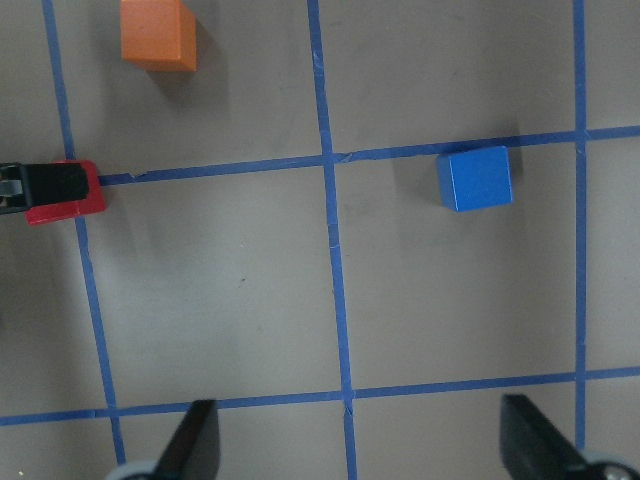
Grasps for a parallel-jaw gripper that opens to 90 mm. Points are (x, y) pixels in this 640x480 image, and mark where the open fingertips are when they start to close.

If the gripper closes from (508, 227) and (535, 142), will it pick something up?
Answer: No

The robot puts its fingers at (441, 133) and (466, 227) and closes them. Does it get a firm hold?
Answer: Yes

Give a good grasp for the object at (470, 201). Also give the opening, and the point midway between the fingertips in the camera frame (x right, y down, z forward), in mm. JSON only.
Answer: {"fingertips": [[422, 190], [519, 166]], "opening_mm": 89, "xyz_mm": [131, -53, 419]}

